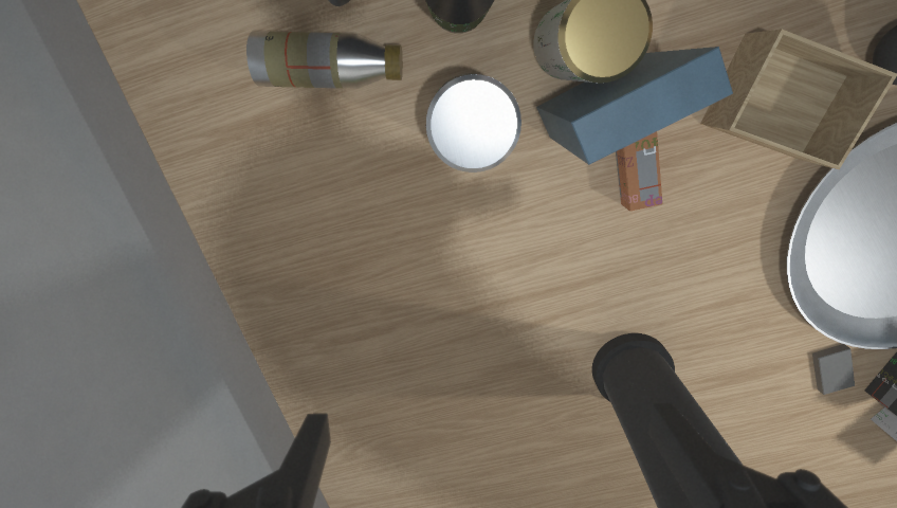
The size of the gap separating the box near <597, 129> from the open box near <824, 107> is 2.5 in.
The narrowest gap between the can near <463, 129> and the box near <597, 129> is 1.1 in.
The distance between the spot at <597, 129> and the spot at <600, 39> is 2.5 in.
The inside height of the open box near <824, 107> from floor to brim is 2.0 in.
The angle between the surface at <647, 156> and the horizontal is 0 degrees.
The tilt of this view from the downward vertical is 21 degrees.
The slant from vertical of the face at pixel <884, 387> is 0 degrees.
